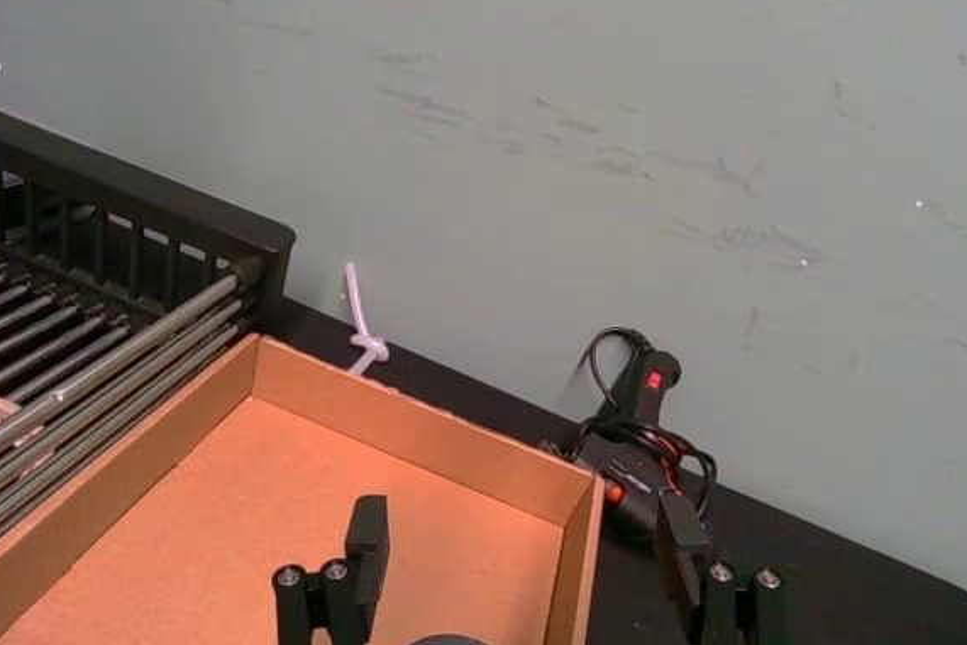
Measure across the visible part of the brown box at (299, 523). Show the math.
Real size ~ 22.7 cm
Edges: (19, 523), (598, 523)
Apparent size = 598 - 19 = 579 px
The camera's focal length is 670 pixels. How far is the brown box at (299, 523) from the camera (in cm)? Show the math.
Distance = focal length * real size / apparent size = 670 * 22.7 / 579 = 26.3 cm
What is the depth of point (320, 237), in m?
0.451
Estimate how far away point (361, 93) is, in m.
0.403
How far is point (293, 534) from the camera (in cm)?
30.1
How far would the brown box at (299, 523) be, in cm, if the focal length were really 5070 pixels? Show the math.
Distance = focal length * real size / apparent size = 5070 * 22.7 / 579 = 198.8 cm
